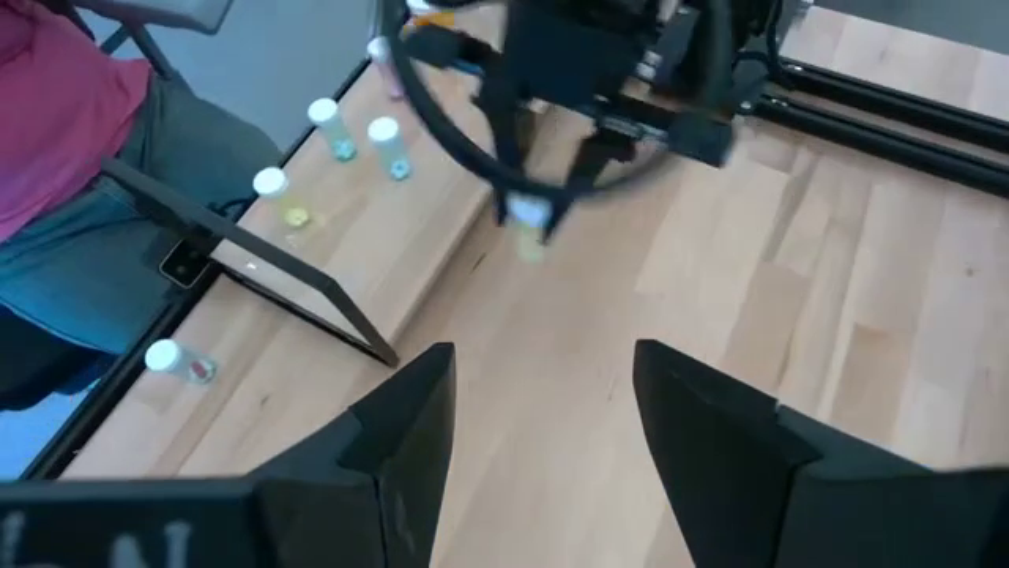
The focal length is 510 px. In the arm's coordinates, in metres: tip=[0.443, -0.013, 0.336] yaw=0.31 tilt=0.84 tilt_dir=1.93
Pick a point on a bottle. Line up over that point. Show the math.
Bottle: pixel (530, 220)
Where the gripper would land: (539, 500)
Offset right in the image ≈ -0.003 m
Offset up in the image ≈ 0.138 m
Image right, in the arm's axes = (cos(yaw), sin(yaw)) = (cos(0.31), sin(0.31)) = (0.952, 0.305)
Image up, in the arm's axes = (-sin(yaw), cos(yaw)) = (-0.305, 0.952)
Move = offset right · image right + offset up · image up = -0.003 · (0.952, 0.305) + 0.138 · (-0.305, 0.952) = (-0.045, 0.130) m
New position = tip + move = (0.443, -0.013) + (-0.045, 0.130) = (0.398, 0.117) m
Length of the move = √((-0.045)² + 0.130²) = 0.138 m
Lined up before the move (within 0.02 m)? 0.138 ≥ 0.02, so no
